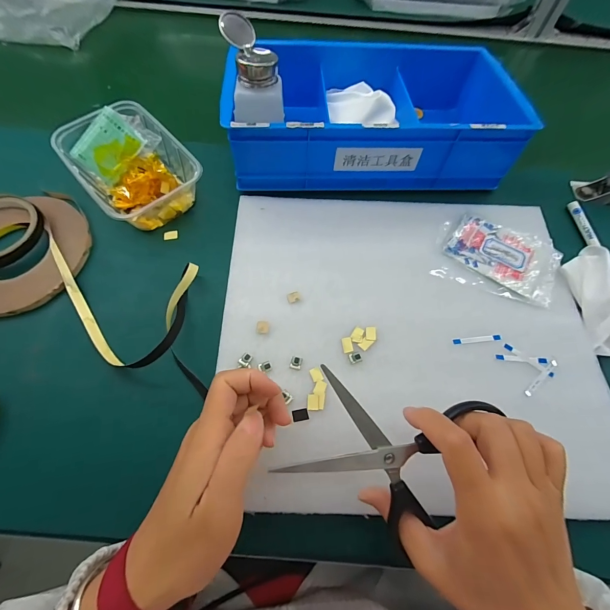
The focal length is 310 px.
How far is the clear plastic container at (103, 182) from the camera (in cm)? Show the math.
Endpoints: (80, 117), (179, 215)
Actual size ≈ 17.1 cm
Size in the image = √((179 − 80)² + (215 − 117)²) = 139 px
Distance = focal length × actual size / size in the image = 310 × 17.1 / 139 = 38.1 cm
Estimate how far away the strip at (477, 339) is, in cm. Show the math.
Endpoints: (452, 342), (501, 337)
Actual size ≈ 5.1 cm
Size in the image = √((501 − 452)² + (342 − 337)²) = 49 px
Distance = focal length × actual size / size in the image = 310 × 5.1 / 49 = 32.3 cm
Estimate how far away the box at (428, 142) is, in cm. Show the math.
Endpoints: (220, 116), (539, 116)
Actual size ≈ 41.7 cm
Size in the image = 539 − 220 = 319 px
Distance = focal length × actual size / size in the image = 310 × 41.7 / 319 = 40.5 cm
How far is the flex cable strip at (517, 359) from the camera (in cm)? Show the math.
Endpoints: (495, 356), (548, 361)
Actual size ≈ 5.3 cm
Size in the image = √((548 − 495)² + (361 − 356)²) = 53 px
Distance = focal length × actual size / size in the image = 310 × 5.3 / 53 = 31.0 cm
